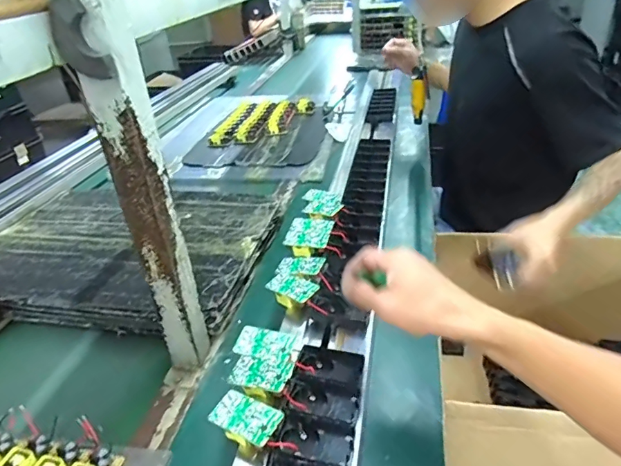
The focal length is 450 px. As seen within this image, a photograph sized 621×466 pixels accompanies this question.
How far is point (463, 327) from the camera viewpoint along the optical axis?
40.1 centimetres

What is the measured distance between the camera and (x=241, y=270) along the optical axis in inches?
26.39

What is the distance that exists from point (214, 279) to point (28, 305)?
10.43 inches

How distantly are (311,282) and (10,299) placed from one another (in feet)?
1.43

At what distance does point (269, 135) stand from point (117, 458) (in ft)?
2.98

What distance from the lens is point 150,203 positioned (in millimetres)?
449

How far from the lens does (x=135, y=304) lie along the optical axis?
60.8cm

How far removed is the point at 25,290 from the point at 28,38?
440mm

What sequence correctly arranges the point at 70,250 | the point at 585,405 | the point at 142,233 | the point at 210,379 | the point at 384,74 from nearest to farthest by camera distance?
the point at 585,405 → the point at 142,233 → the point at 210,379 → the point at 70,250 → the point at 384,74

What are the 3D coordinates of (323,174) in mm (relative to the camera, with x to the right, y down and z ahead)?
(29, -131, 1004)

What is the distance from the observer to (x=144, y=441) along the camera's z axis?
49.5cm

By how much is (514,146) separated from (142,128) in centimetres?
74.2

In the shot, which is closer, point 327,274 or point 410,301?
point 410,301

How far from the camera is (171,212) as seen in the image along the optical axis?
1.573ft

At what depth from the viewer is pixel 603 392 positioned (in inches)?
14.45

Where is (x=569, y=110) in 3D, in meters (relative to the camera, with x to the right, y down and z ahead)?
(0.450, -0.213, 0.778)

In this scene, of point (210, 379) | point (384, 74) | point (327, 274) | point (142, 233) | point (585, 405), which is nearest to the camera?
point (585, 405)

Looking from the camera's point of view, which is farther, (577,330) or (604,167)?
(577,330)

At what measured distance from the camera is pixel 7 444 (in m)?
0.47

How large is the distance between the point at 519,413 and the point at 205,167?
2.755ft

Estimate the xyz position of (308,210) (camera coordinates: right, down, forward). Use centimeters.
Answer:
(-0.3, -3.7, 73.9)

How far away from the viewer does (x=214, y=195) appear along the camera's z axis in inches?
35.06
